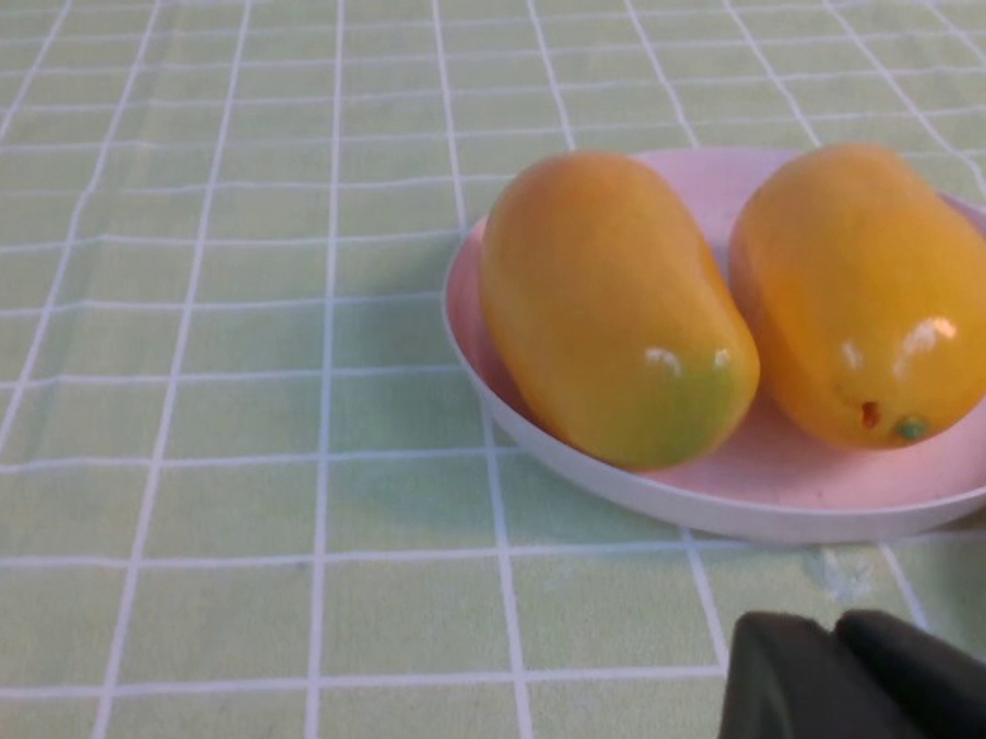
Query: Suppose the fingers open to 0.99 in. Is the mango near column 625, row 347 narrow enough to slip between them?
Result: No.
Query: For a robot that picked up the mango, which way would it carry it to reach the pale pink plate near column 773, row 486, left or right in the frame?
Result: right
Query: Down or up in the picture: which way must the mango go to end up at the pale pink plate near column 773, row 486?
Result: down
